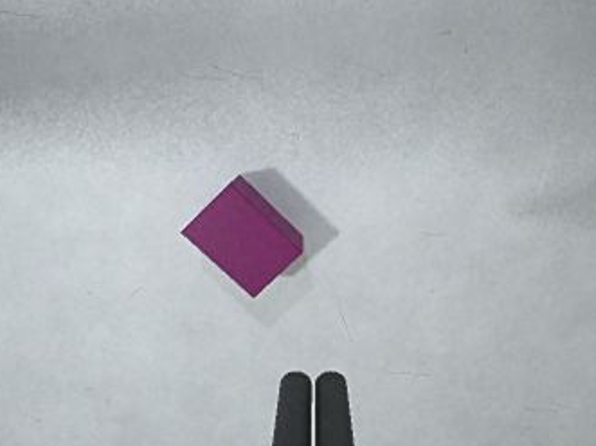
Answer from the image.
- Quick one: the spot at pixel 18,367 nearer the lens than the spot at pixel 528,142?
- no
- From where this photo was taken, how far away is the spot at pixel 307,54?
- 238 mm
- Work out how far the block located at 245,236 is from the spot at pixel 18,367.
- 216 mm
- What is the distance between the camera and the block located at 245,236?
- 236 mm
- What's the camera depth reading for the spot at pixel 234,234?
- 236 mm
